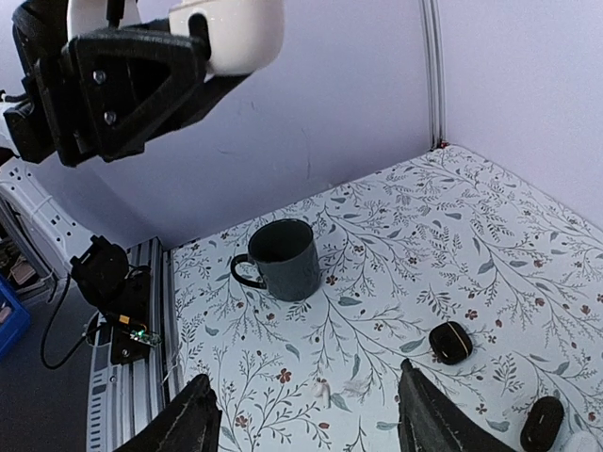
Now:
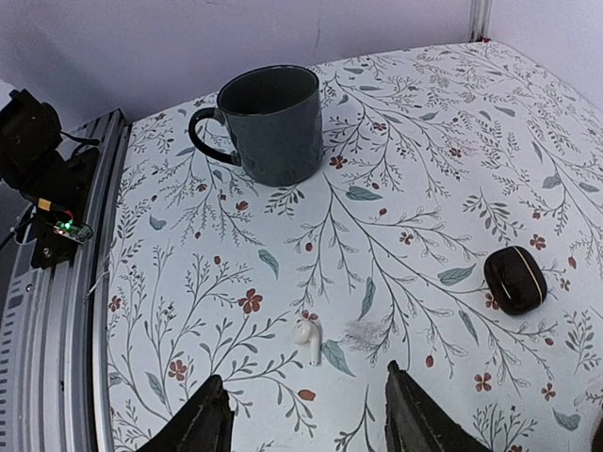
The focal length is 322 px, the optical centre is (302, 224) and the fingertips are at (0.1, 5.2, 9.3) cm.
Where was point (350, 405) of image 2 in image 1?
[351, 428]
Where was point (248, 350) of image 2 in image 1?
[285, 404]
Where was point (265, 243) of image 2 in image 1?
[289, 339]
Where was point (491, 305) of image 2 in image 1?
[436, 361]
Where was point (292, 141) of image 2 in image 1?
[300, 274]
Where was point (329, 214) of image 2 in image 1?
[328, 317]
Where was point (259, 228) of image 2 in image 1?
[284, 330]
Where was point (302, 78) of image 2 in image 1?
[303, 233]
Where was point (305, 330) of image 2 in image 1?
[319, 388]
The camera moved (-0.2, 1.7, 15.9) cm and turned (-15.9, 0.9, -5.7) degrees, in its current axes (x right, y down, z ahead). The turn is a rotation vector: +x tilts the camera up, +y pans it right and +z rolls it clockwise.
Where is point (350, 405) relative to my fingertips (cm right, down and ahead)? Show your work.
Same point in image 1: (351, 428)
Lens distortion: too large to triangulate
Depth ~ 18.2 cm
Right of the camera ~ 3.1 cm
Down from the camera ~ 11.6 cm
From the fingertips = (right, down, depth) - fingertips = (3.1, 11.6, 18.2) - (0.1, 5.2, 9.3) = (3.0, 6.4, 8.9) cm
Between the fingers? no
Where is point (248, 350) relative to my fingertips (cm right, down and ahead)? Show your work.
Same point in image 1: (285, 404)
Lens distortion: too large to triangulate
Depth ~ 21.3 cm
Right of the camera ~ -3.8 cm
Down from the camera ~ 8.9 cm
From the fingertips = (right, down, depth) - fingertips = (-3.8, 8.9, 21.3) - (0.1, 5.2, 9.3) = (-3.9, 3.7, 12.0) cm
Between the fingers? no
